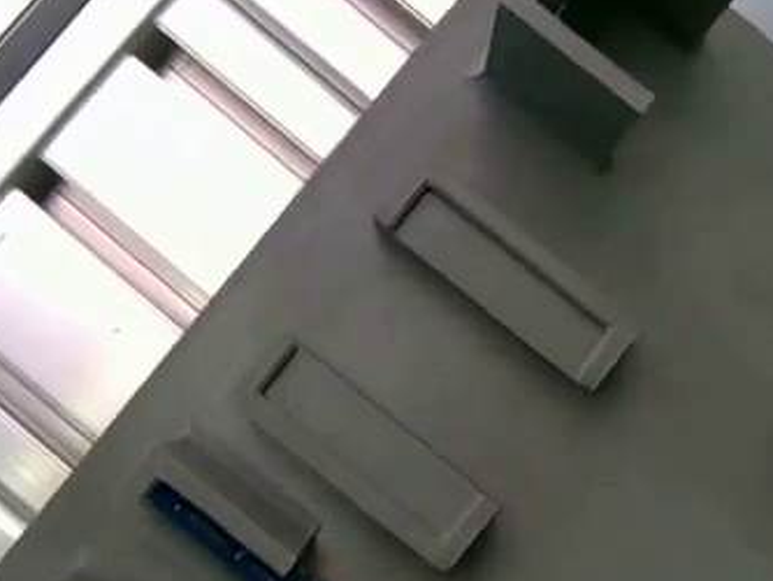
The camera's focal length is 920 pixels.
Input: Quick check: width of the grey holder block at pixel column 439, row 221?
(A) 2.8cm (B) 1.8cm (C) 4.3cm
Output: B
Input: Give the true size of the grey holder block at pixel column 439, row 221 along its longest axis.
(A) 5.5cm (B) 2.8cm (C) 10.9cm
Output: A
